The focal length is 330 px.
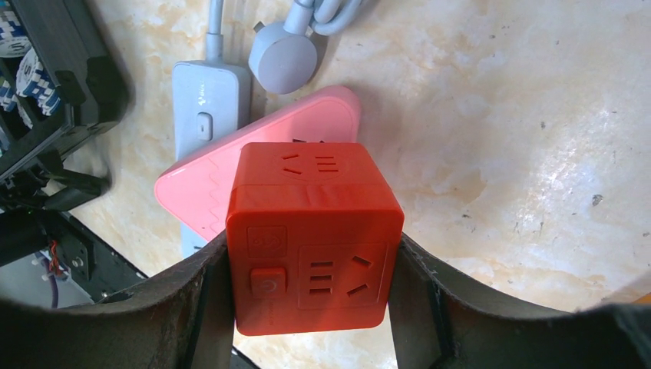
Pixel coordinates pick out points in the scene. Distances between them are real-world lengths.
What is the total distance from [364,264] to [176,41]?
8.67 inches

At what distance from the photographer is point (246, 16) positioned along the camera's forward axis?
0.683 feet

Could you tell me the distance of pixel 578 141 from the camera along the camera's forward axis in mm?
153

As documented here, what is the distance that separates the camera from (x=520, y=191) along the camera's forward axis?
6.74 inches

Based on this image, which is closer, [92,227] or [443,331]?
[443,331]

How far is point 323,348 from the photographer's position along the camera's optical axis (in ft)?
0.935

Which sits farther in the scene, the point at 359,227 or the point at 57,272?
the point at 57,272

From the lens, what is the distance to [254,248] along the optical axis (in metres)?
0.107

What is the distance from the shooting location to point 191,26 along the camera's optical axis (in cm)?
23.0

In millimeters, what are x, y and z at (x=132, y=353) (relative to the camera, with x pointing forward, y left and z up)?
(56, 33, -28)

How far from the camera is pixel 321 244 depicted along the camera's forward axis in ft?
0.362

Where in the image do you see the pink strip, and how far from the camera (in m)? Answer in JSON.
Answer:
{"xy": [199, 192], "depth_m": 0.200}

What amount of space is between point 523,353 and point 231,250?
3.27 inches

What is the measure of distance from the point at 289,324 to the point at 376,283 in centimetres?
3.6

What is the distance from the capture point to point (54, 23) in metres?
0.236

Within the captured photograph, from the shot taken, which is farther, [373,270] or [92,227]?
[92,227]

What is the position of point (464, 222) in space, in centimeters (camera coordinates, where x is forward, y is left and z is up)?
(19.1, -8.0, -2.1)

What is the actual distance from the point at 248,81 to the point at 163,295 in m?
0.168
